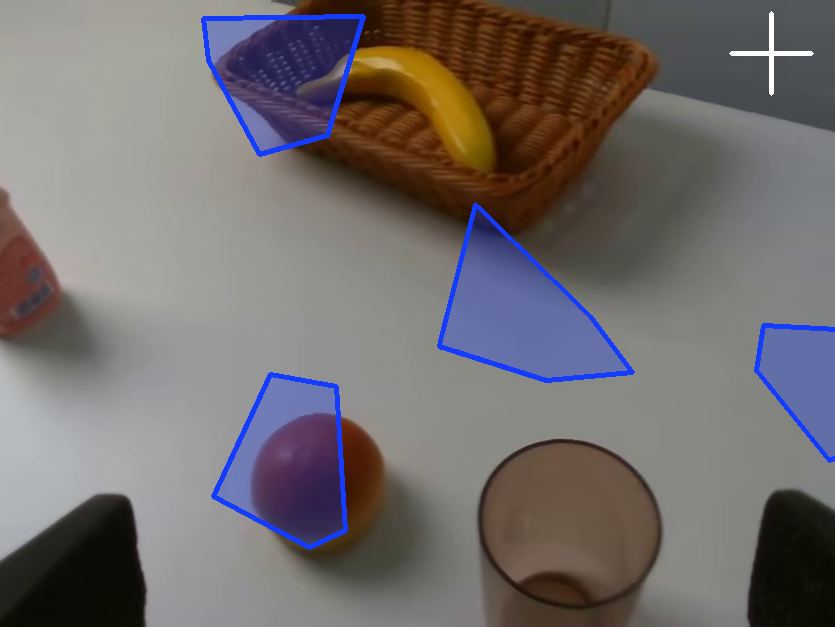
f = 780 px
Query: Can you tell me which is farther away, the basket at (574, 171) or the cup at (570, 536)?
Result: basket
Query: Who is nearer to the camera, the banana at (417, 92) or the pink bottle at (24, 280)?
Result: pink bottle
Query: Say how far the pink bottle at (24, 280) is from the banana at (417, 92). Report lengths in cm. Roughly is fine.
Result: 31
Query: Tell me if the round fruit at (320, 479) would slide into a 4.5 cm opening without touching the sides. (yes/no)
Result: No
